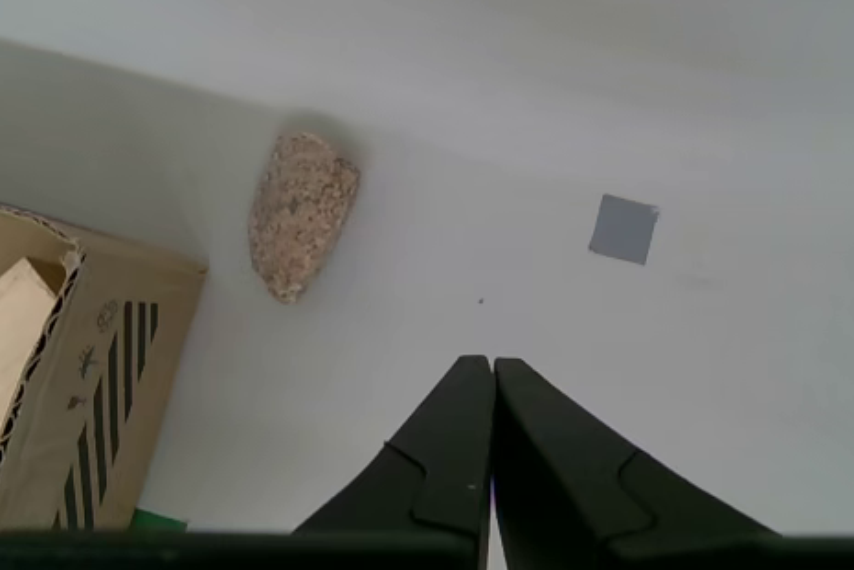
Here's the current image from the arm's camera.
I need the length of the rock.
0.064 metres
What's the distance from my viewpoint to the rock?
0.297 metres
